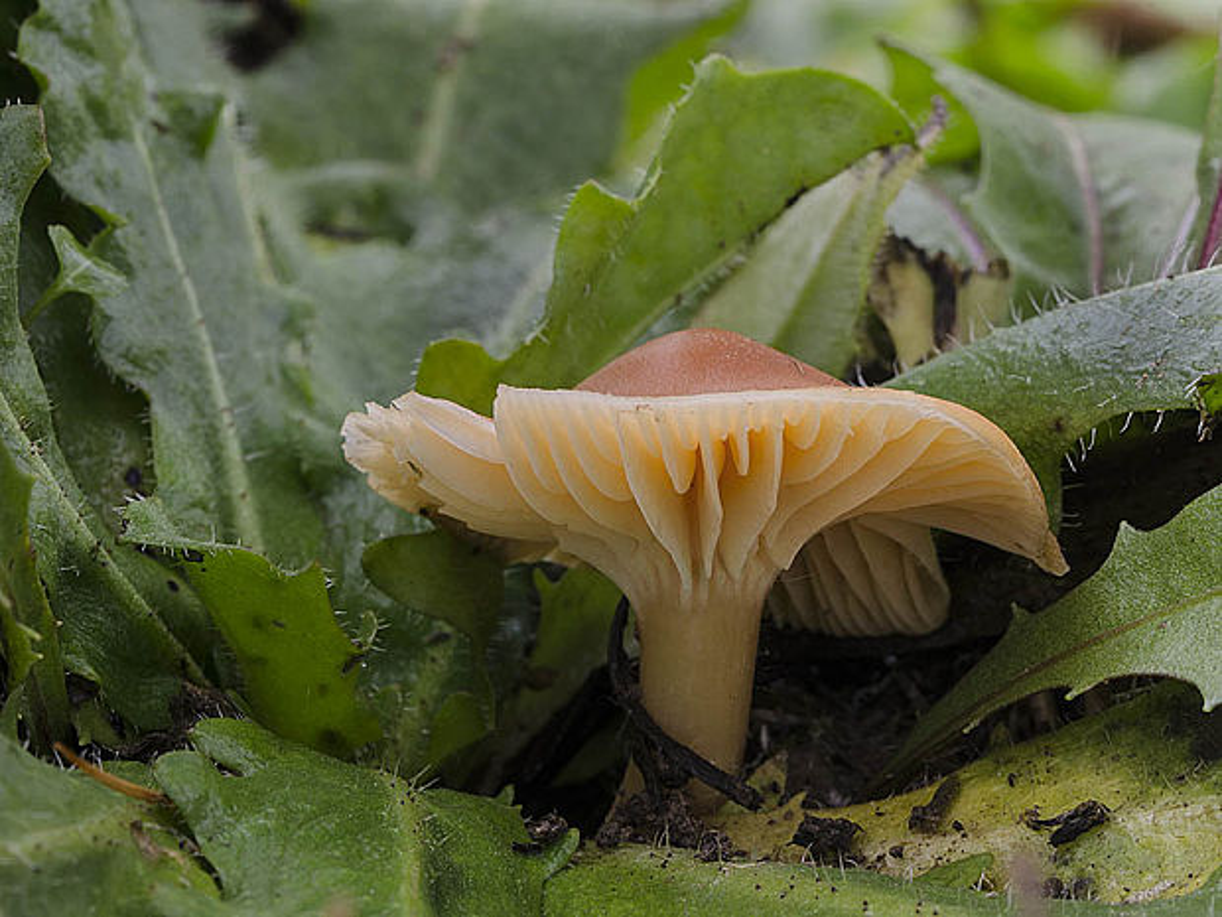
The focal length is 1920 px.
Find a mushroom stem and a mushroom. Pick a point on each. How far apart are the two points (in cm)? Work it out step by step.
Mushroom stem: at (702, 677), depth ≈ 13.0 cm
Mushroom: at (716, 501), depth ≈ 11.9 cm
Gap in the image plane ≈ 1.2 cm
Depth gap = 13.0 - 11.9 = 1.1 cm
Total distance = √(gap in the image plane² + depth gap²) = √(1.2² + 1.1²) = 1.6 cm
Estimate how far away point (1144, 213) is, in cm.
16.9
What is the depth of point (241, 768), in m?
0.118
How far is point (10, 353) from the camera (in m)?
0.130
